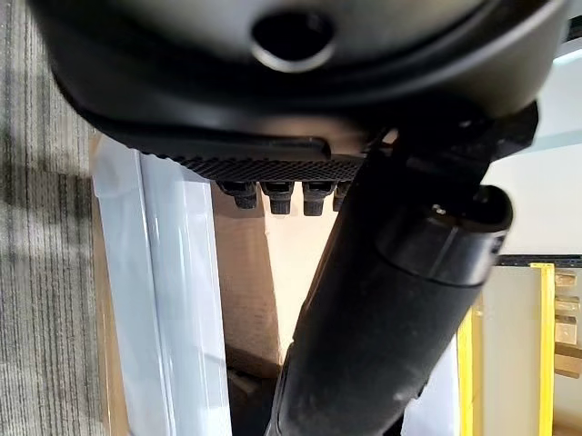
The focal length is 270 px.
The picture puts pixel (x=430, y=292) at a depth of six centimetres.
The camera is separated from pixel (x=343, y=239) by seven centimetres.
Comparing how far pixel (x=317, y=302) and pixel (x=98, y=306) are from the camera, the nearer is pixel (x=317, y=302).
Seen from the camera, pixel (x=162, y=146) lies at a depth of six centimetres.
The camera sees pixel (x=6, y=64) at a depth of forty centimetres.
